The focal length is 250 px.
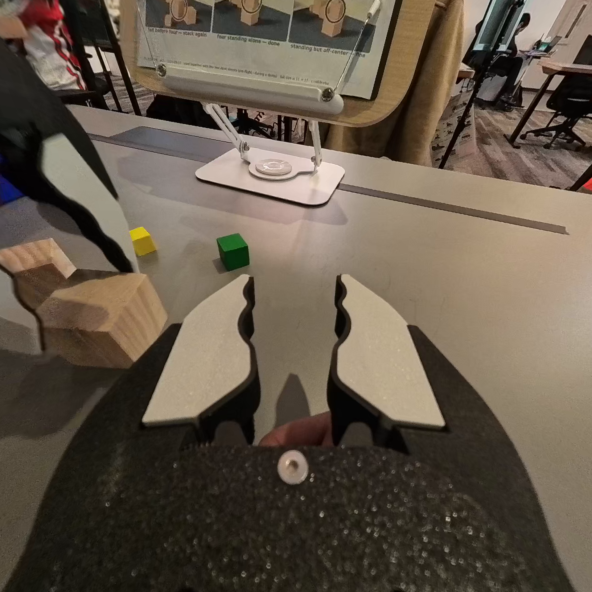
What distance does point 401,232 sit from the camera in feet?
1.09

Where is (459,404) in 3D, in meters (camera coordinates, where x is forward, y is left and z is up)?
(0.065, -0.043, -0.029)

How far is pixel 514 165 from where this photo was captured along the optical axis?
2.65m

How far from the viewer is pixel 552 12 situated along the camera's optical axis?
3.97 m

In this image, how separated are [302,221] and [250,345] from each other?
278 mm

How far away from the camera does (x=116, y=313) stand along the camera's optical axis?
155 millimetres

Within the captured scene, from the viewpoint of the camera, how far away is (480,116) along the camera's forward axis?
161.80 inches

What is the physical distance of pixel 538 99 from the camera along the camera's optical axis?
289.1cm

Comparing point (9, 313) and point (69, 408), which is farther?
point (69, 408)

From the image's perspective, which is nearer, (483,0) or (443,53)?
(443,53)

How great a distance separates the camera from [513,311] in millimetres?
245

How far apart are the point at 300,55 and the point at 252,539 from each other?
1.193 ft

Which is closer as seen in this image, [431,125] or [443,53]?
[443,53]

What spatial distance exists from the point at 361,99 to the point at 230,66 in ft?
0.49

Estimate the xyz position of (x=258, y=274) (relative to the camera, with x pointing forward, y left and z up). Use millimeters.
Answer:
(259, 39, 22)

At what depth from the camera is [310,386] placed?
18.3 centimetres

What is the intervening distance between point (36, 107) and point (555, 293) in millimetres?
441
